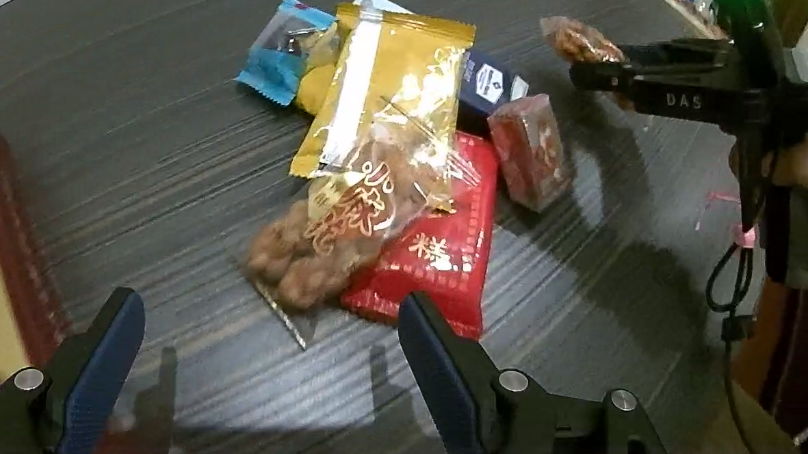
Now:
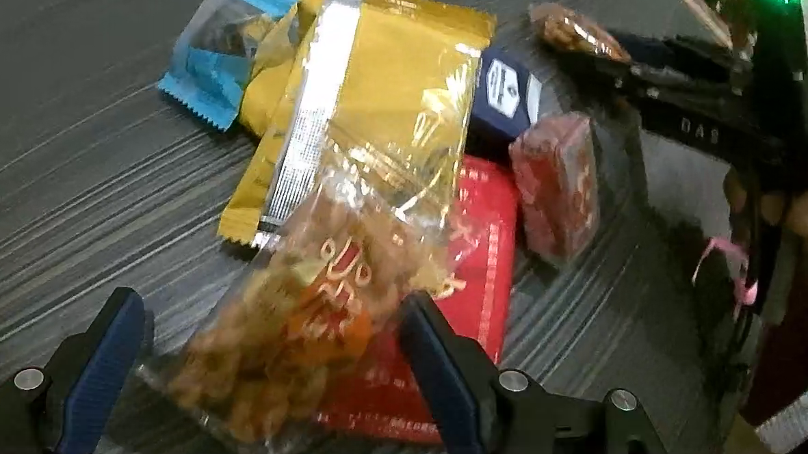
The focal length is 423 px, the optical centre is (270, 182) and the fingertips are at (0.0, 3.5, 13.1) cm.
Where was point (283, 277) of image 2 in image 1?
[335, 179]
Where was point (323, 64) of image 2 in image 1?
[356, 61]
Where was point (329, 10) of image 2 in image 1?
[359, 27]
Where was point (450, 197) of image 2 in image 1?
[447, 147]
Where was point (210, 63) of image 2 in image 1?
[276, 59]
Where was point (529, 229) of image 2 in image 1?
[509, 182]
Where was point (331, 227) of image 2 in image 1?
[370, 156]
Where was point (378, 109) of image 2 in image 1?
[392, 90]
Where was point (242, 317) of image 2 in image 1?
[301, 207]
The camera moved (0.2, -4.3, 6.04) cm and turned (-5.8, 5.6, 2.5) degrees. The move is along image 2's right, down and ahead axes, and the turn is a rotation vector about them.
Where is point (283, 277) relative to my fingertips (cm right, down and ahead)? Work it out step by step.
Same point in image 1: (335, 179)
Lens distortion: small
Corrected for the turn = (335, 179) rotated by (5.8, -5.6, -2.5) degrees = (292, 134)
Shift in y = 134 − 277 = -143 px
Pixels from centre = 134 − 182 = -48 px
Depth = (focal length × move down − pixels from centre × move ahead) / shift = (423 × (-4.3) − (-48) × 6.04) / (-143) = (-1818.9 − (-289.92)) / (-143) = -1528.98 / (-143) = 10.7 cm
Right of the camera = (x − centre x) × depth / focal length = (283 − 270) × 10.7 / 423 = 0.3 cm
Down from the camera = (y − centre y) × depth / focal length = (277 − 182) × 10.7 / 423 = 2.4 cm
From the fingertips = (right, down, depth) − fingertips = (0.3, 2.4, 10.7) − (0.0, 3.5, 13.1) = (0.3, -1.1, -2.4) cm
Is that point where the fingertips would close? maybe
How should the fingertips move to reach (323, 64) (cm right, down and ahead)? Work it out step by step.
Same point in image 1: (356, 61)
Lens distortion: too large to triangulate
Depth by eye ≈ 12.9 cm
Right of the camera = (x − centre x) × depth / focal length = (323 − 270) × 12.9 / 423 = 1.6 cm
Down from the camera = (y − centre y) × depth / focal length = (64 − 182) × 12.9 / 423 = -3.6 cm
From the fingertips = (right, down, depth) − fingertips = (1.6, -3.6, 12.9) − (0.0, 3.5, 13.1) = (1.6, -7.1, -0.2) cm
Is that point where the fingertips would close? no
